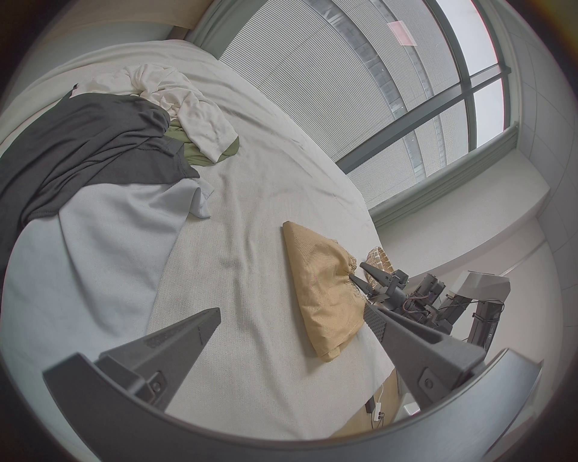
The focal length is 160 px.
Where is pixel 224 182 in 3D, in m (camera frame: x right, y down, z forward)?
(-0.115, -0.089, 0.264)

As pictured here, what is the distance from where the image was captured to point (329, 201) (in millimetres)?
608

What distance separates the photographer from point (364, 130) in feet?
3.74

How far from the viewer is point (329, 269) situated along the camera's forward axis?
0.31m

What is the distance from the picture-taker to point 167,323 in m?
0.12

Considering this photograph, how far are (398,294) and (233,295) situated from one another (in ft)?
1.13

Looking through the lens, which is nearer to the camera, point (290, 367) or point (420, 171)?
point (290, 367)

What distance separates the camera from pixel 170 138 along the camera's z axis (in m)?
0.18

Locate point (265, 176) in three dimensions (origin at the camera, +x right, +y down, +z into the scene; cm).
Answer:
(-5.6, -13.2, 36.4)

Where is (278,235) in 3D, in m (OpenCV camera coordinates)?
(-0.020, 0.008, 0.306)

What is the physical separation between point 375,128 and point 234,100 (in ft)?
4.16

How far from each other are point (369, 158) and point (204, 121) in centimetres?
140.4

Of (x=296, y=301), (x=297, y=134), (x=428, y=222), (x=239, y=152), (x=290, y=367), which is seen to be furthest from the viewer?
(x=428, y=222)

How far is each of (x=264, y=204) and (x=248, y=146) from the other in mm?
183

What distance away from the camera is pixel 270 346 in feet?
0.61

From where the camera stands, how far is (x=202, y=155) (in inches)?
9.43

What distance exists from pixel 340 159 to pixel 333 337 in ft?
4.98

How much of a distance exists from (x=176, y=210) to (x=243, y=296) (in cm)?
14.3

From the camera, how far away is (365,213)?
45.62 inches

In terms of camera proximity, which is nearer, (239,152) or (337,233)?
(239,152)

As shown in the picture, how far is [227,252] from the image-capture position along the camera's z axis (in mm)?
213

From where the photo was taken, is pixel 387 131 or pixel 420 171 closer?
pixel 387 131

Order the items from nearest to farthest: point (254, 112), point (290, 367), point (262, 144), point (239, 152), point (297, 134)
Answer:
point (290, 367), point (239, 152), point (262, 144), point (254, 112), point (297, 134)
